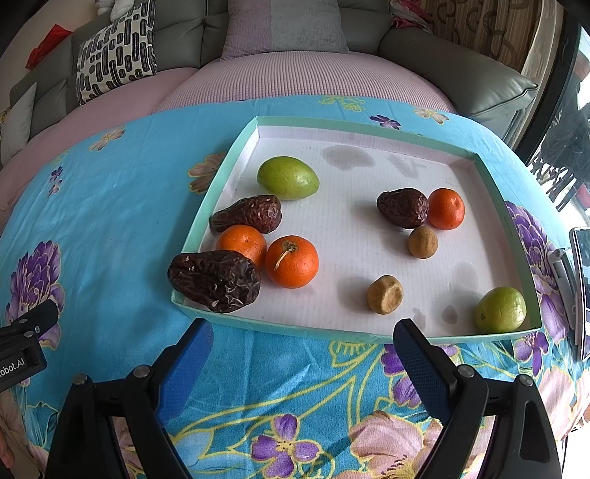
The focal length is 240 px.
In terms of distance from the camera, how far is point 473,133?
1.115 ft

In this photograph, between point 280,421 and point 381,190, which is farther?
point 381,190

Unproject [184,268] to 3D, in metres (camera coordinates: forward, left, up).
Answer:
(0.132, 0.066, -0.017)

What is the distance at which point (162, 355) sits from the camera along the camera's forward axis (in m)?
0.075

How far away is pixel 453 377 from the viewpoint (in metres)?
0.058

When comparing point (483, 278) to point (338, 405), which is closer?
point (338, 405)

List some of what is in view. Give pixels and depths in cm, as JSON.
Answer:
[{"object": "tray", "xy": [223, 171], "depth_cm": 21.3}]

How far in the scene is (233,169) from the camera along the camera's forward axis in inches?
9.08

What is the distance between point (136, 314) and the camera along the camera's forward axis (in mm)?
157

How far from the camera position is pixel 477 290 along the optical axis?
0.543ft

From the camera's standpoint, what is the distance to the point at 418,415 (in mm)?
113

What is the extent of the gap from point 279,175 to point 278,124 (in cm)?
11.5

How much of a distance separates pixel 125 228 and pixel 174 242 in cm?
7.4

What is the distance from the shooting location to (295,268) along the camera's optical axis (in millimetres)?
152

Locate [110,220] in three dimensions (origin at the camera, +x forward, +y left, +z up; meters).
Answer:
(0.216, 0.210, 0.025)

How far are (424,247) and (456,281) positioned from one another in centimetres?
4.8

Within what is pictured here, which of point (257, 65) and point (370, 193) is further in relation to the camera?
point (257, 65)

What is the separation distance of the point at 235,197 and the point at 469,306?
9.24 inches
